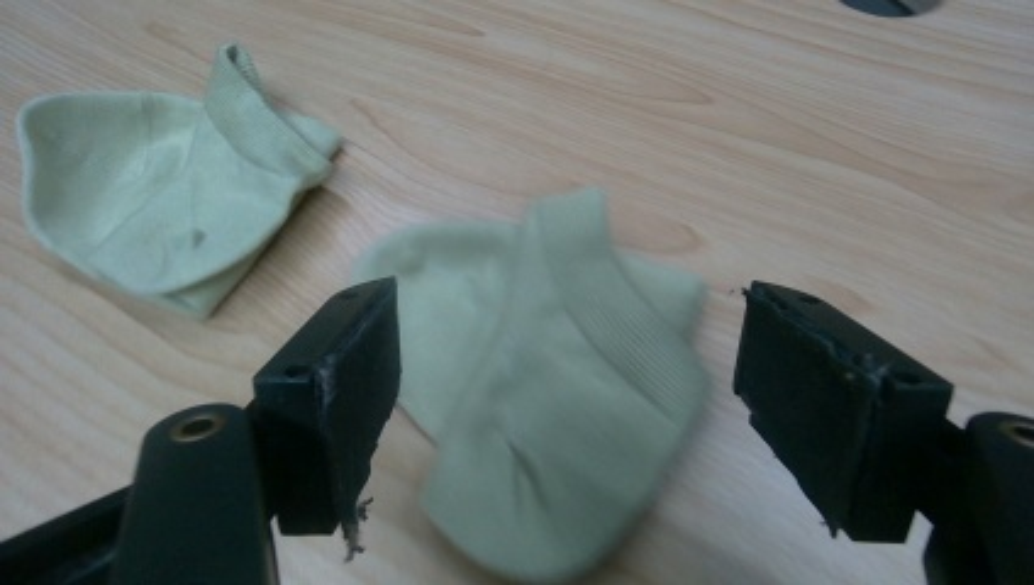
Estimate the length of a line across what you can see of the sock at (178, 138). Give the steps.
Real size ≈ 8.9 cm
Edges: (70, 264), (248, 57)
Size in pixels = √((248 − 70)² + (264 − 57)²) = 273 px
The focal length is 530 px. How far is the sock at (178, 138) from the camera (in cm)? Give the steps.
Depth = focal length × real size ÷ size in pixels = 530 × 8.9 ÷ 273 = 17.3 cm
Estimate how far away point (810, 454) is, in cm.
8.0
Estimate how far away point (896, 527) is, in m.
0.071
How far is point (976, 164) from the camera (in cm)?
17.8
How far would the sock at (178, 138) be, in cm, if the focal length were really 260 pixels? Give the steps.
Depth = focal length × real size ÷ size in pixels = 260 × 8.9 ÷ 273 = 8.5 cm
